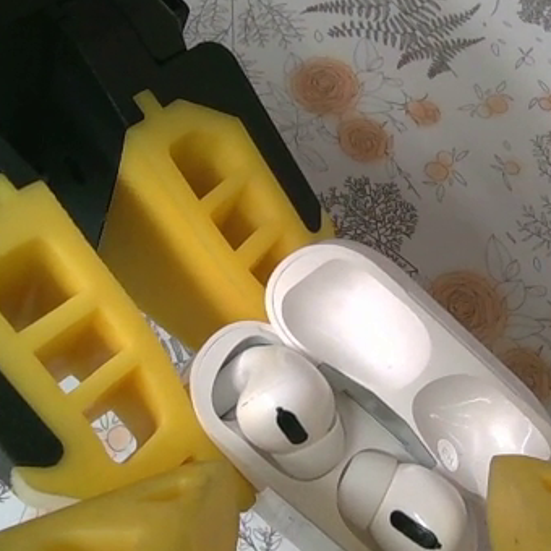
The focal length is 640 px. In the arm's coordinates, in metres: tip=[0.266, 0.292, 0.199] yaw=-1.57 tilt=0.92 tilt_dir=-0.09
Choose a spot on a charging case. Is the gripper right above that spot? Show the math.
Charging case: pixel (482, 417)
Where the gripper would land: (357, 493)
Offset right in the picture ≈ 0.021 m
Offset up in the picture ≈ 0.012 m
Picture right, in the arm's axes = (cos(yaw), sin(yaw)) = (cos(-1.57), sin(-1.57)) = (0.001, -1.000)
Picture up, in the arm's axes = (-sin(yaw), cos(yaw)) = (1.000, 0.001)
Move = offset right × picture right + offset up × picture up = 0.021 × (0.001, -1.000) + 0.012 × (1.000, 0.001) = (0.012, -0.021) m
Target = tip + move = (0.266, 0.292) + (0.012, -0.021) = (0.278, 0.271) m
Distance to move = √(0.012² + (-0.021)²) = 0.024 m
Lined up (within 0.02 m)? 0.024 ≥ 0.02, so no
